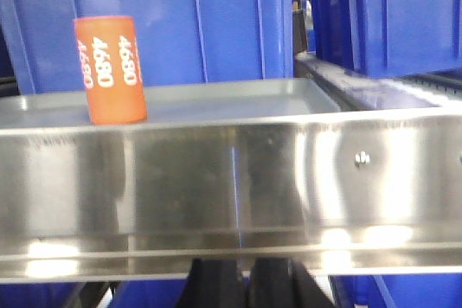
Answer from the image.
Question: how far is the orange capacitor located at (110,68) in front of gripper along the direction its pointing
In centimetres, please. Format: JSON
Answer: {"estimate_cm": 24.0}

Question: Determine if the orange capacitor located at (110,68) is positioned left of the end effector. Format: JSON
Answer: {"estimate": true}

